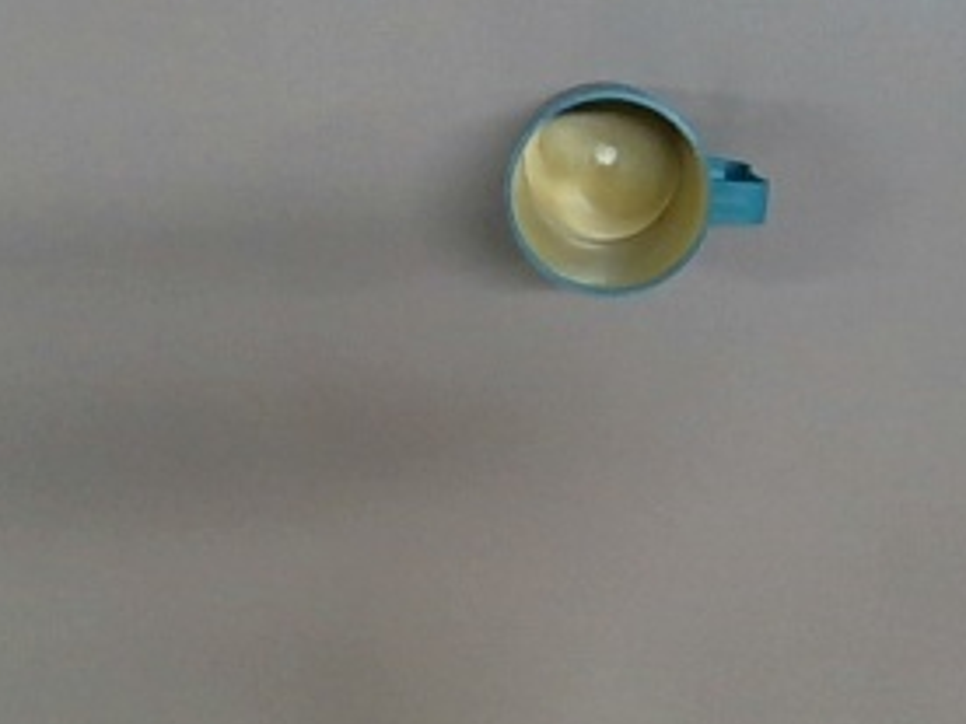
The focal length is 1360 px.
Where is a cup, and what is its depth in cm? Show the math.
Location: (621, 190)
Edge pixels: (525, 128), (692, 256)
Apparent size = sqrt((692 - 525)^2 + (256 - 128)^2) = 210 px
Actual size ≈ 9.8 cm
Distance from the camera = focal length * actual size / apparent size = 1360 * 9.8 / 210 = 63.5 cm
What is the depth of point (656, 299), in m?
0.642
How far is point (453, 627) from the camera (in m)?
0.682
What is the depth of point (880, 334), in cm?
64.1
